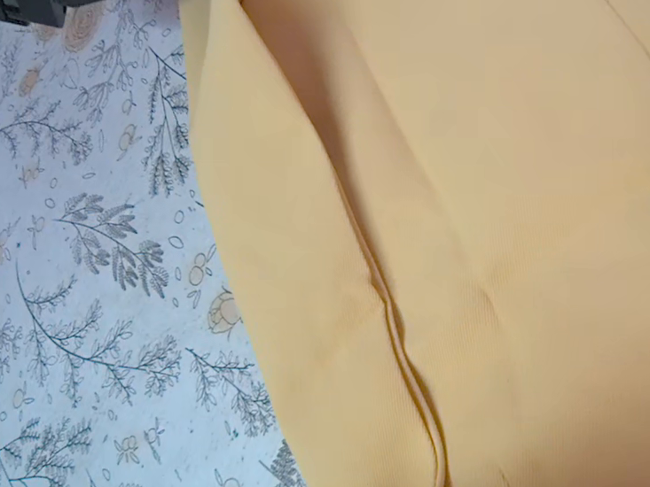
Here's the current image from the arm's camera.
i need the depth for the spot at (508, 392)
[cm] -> 15.8 cm
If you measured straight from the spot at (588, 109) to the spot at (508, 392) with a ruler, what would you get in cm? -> 7.9 cm
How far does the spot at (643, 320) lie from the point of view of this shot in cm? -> 13.6 cm
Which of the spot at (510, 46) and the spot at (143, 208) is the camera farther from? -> the spot at (143, 208)
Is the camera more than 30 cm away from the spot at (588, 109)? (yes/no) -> no
